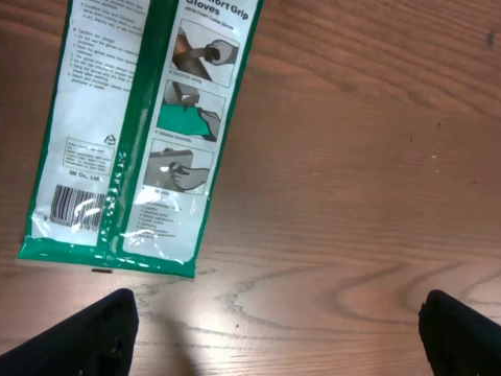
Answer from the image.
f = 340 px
Q1. Find the gripper-frame vertical offset from the pointing axis to the green glove package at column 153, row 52. (Unit: cm)
A1. 5.2 centimetres up.

Q2. How far should you strafe to line up with the barcode in cm?
A2. 15.6 centimetres left.

Q3. Figure out whether the green glove package lies left or right of the hand.
A3. Left.

